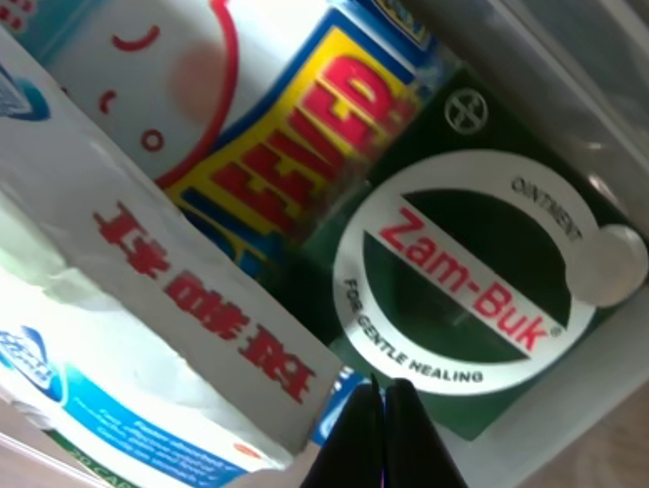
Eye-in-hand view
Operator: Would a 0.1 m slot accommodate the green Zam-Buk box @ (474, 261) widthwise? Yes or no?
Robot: yes
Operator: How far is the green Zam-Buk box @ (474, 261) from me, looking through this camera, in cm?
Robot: That's 11.7 cm.
